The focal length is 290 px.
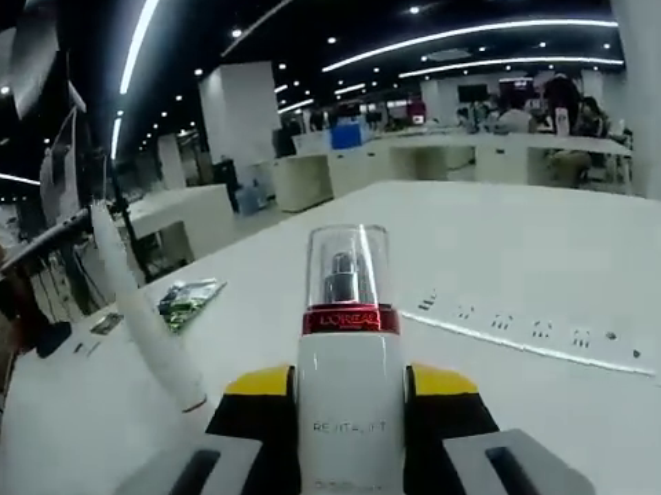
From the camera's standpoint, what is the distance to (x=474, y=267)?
338 mm

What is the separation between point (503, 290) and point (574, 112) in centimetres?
306.5

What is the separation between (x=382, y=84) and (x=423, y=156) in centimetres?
290.2

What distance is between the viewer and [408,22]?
3.47 metres

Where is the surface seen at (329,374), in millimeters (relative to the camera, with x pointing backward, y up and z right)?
(-91, -43, -1)

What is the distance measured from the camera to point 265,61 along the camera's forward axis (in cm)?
419.1

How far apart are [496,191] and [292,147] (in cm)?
317.7

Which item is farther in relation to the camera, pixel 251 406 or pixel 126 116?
pixel 126 116

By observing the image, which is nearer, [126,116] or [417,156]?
[417,156]

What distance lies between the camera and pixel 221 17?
254.1 cm

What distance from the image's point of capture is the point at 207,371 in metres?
0.26

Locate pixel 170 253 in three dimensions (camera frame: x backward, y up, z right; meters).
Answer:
(-2.073, -0.054, -1.281)

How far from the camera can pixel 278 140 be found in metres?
3.52

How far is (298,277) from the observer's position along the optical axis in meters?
0.42

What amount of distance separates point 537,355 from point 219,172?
4700 millimetres

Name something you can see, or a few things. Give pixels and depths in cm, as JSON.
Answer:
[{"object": "white pump bottle", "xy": [347, 400], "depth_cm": 8.6}, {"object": "desk", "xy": [568, 400], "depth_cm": 13.4}]

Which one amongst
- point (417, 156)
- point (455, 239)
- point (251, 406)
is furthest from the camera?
point (417, 156)

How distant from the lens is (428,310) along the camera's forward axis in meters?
0.28
